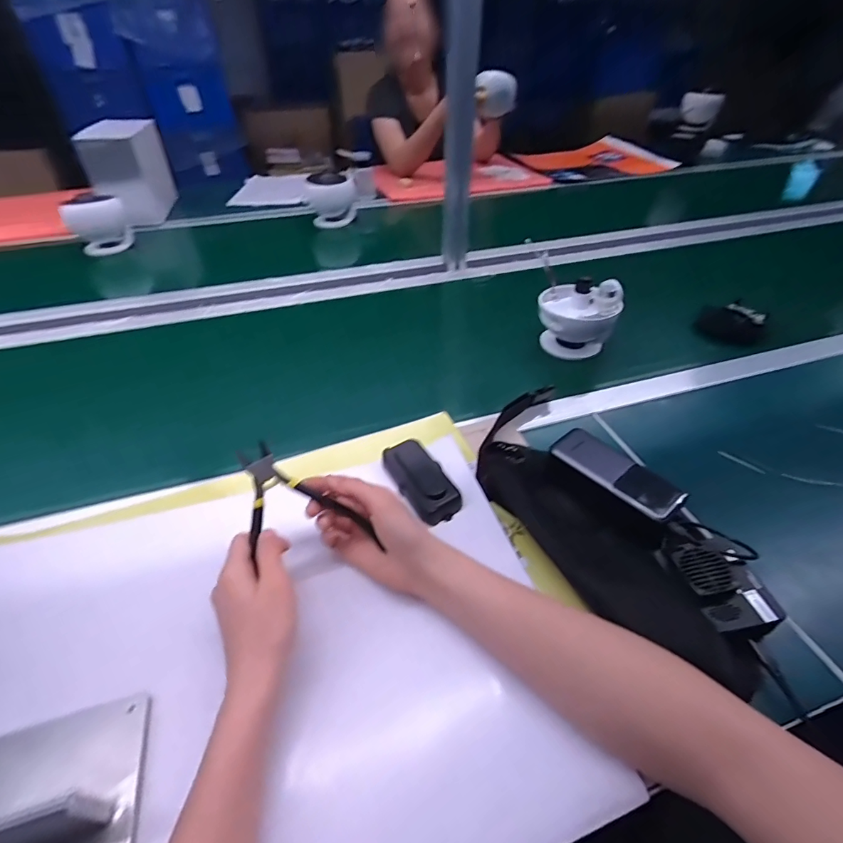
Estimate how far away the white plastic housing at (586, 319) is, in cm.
68.0
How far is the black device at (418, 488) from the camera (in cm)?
48.8
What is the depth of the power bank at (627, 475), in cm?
44.7
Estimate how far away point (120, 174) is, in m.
1.06
